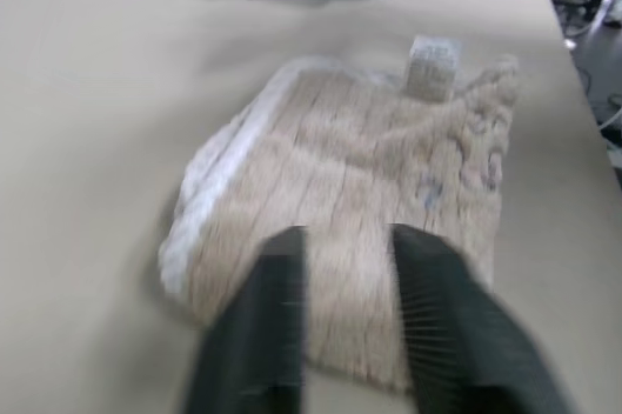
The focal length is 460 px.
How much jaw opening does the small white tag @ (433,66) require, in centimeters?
Maybe 2.4 centimeters.
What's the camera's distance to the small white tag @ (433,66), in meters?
Close to 0.228 meters.
